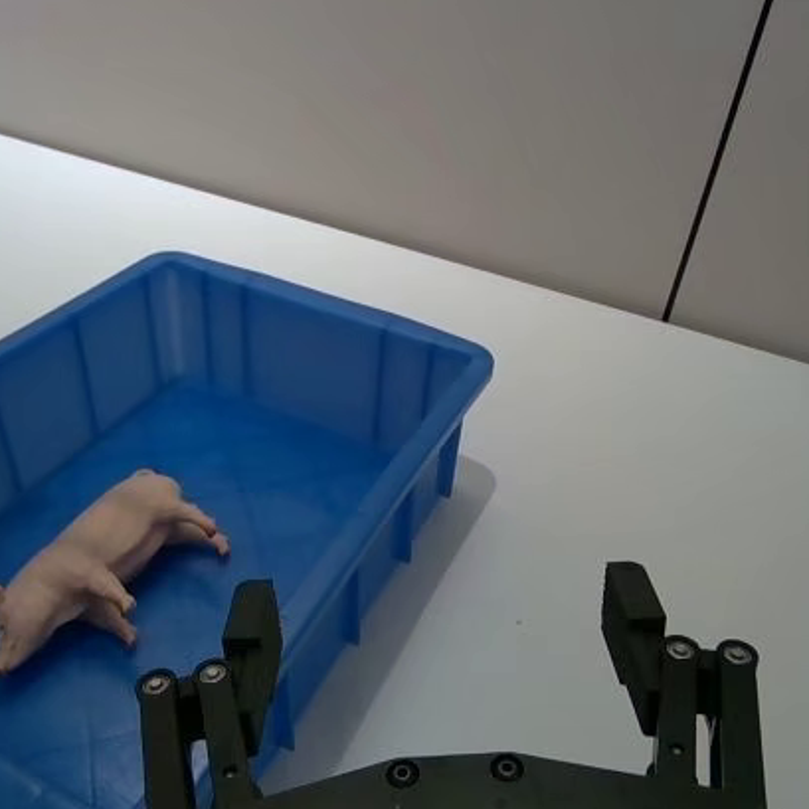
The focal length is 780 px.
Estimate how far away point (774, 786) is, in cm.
26.6
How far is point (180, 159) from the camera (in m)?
0.62
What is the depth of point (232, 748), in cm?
13.1
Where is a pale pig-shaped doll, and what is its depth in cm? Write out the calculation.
Position in the image: (76, 576)
Edges: (60, 534), (131, 643)
Size in the image = √((131 - 60)² + (643 - 534)²) = 130 px
Actual size ≈ 4.8 cm
Distance from the camera = focal length · actual size / size in the image = 780 · 4.8 / 130 = 28.8 cm
